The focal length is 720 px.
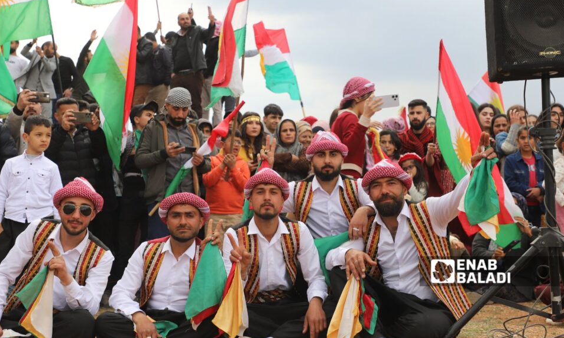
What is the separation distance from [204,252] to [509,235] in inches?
122

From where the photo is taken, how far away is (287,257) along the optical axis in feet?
18.4

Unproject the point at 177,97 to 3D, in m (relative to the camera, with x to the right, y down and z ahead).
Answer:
(-1.07, -0.73, 7.40)

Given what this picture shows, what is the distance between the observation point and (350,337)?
5.15 m

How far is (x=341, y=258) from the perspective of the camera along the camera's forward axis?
17.7ft

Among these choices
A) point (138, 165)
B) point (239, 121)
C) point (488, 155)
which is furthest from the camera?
point (239, 121)

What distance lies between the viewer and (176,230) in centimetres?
548

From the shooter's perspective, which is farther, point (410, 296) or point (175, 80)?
point (175, 80)

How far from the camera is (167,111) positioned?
761 cm

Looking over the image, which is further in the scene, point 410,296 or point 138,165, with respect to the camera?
point 138,165

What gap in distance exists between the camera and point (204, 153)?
7374 mm

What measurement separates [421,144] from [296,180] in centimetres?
180

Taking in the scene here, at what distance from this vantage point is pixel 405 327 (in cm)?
528

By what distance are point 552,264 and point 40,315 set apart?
142 inches

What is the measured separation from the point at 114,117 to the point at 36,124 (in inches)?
37.2

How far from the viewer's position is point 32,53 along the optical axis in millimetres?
10691

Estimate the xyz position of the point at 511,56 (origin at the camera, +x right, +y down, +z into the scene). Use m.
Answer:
(1.57, -0.77, 4.97)

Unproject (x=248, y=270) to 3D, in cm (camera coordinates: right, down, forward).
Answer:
(-26, 78, 559)

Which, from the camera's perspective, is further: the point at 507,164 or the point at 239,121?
the point at 239,121

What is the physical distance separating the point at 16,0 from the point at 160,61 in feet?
11.9

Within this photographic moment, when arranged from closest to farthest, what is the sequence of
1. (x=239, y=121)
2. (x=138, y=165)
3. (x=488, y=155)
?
(x=488, y=155)
(x=138, y=165)
(x=239, y=121)

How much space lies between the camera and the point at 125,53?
25.9ft

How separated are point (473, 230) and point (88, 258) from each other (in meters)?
3.30
